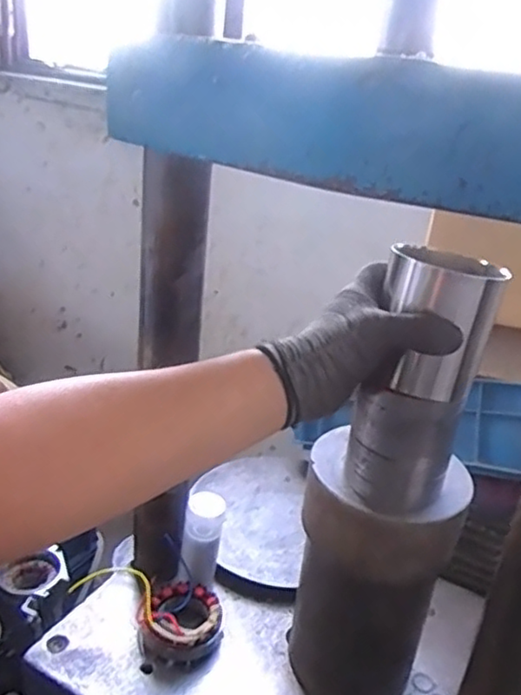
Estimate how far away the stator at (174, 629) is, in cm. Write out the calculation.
Edges: (181, 581), (182, 667)
True size ≈ 9.4 cm
Size in the image = √((182 - 181)² + (667 - 581)²) = 86 px
Focal length ≈ 640 px
Distance from the camera = focal length × true size / size in the image = 640 × 9.4 / 86 = 70.0 cm
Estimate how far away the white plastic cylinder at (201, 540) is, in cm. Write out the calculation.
Edges: (210, 491), (193, 584)
True size ≈ 10.8 cm
Size in the image = √((210 - 193)² + (584 - 491)²) = 95 px
Distance from the camera = focal length × true size / size in the image = 640 × 10.8 / 95 = 72.8 cm
